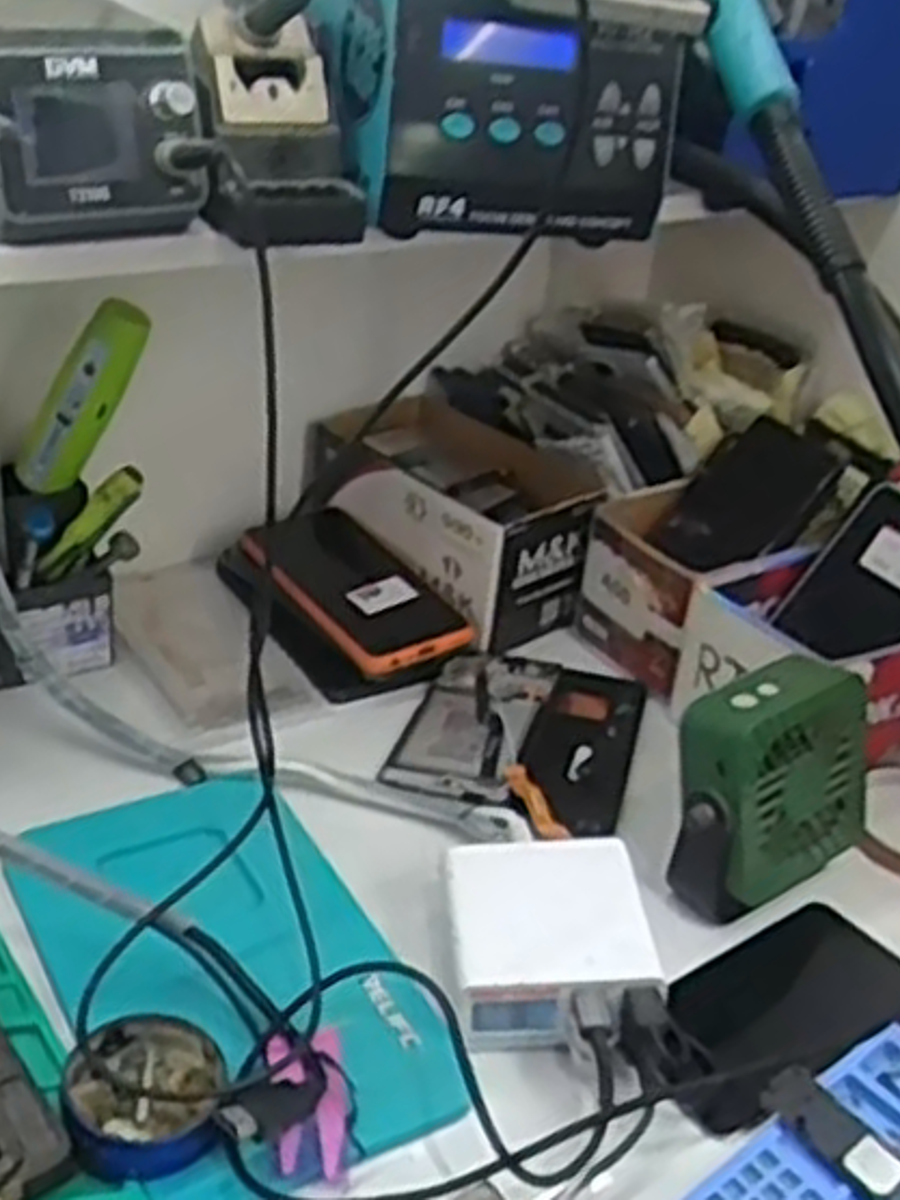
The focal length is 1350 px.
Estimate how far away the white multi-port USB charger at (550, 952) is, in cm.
59.7
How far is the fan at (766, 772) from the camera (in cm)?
65.7
